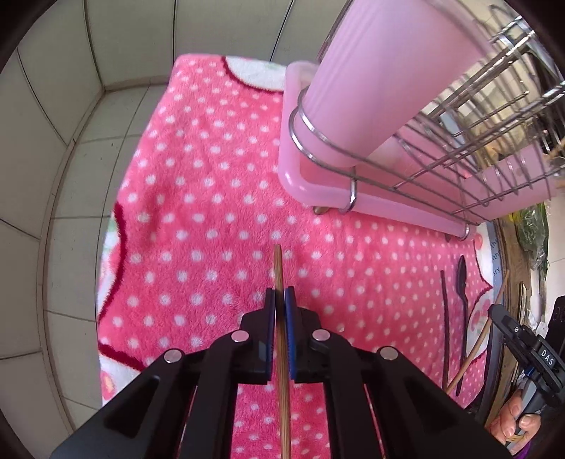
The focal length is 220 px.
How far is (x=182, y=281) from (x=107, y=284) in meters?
0.055

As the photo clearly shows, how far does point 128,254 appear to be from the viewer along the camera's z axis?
11.6 centimetres

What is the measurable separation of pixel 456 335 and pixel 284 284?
0.245 meters

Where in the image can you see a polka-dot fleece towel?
(212, 212)

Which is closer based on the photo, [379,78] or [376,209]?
[379,78]

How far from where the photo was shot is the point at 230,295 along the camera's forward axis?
13.5cm

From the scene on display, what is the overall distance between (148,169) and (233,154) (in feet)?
0.218

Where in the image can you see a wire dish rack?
(456,155)

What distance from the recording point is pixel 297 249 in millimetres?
158

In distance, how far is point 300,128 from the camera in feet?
0.404

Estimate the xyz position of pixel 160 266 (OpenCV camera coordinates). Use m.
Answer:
(-0.078, 0.017, 0.125)

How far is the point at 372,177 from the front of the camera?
14.8 cm

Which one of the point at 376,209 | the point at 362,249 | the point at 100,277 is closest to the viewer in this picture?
the point at 100,277

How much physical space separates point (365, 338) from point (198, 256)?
5.61 inches

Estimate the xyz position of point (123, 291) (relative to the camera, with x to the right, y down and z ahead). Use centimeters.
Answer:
(-10.1, 3.3, 11.0)

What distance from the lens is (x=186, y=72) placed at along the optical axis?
15.5 centimetres

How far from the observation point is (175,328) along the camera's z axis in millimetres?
118

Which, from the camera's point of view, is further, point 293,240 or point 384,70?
point 293,240

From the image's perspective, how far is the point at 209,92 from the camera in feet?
0.526
